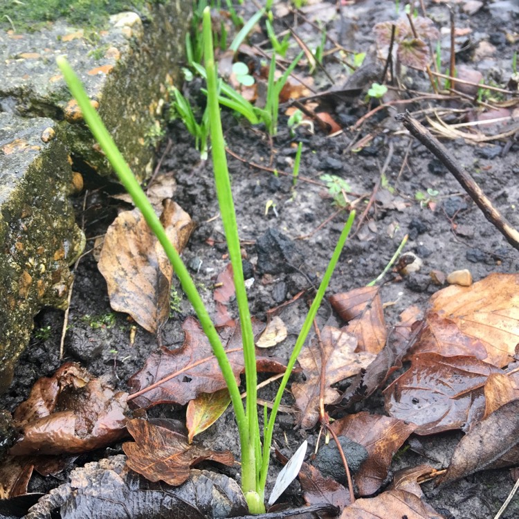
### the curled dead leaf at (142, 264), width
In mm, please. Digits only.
46

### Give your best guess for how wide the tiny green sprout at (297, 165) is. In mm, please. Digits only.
4

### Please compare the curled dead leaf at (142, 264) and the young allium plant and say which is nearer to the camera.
young allium plant

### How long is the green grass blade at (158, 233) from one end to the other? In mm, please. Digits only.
158

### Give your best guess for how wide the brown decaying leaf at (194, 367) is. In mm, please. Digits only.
41

